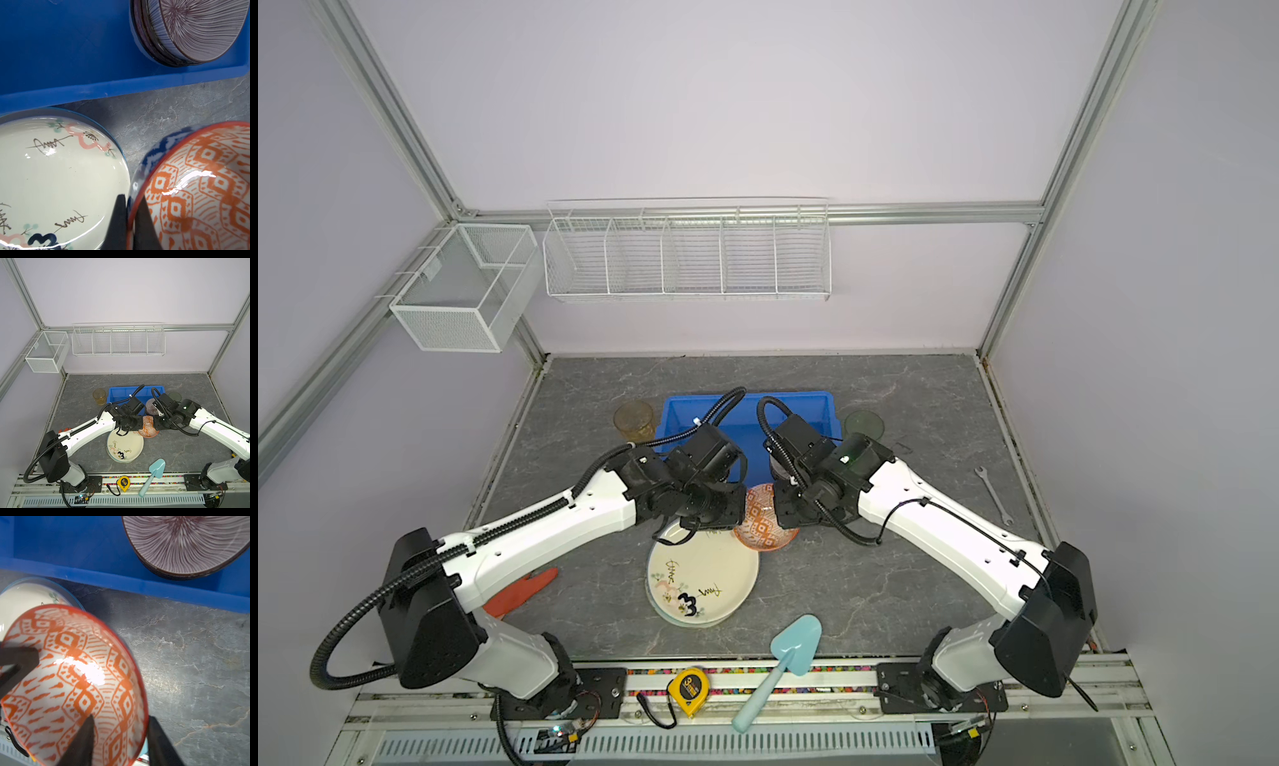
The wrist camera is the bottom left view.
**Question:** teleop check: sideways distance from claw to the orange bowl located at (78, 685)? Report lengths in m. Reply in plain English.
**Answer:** For the orange bowl located at (78, 685): 0.040 meters left.

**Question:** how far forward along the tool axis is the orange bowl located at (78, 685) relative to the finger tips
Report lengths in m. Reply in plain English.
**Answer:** About 0.057 meters along the axis.

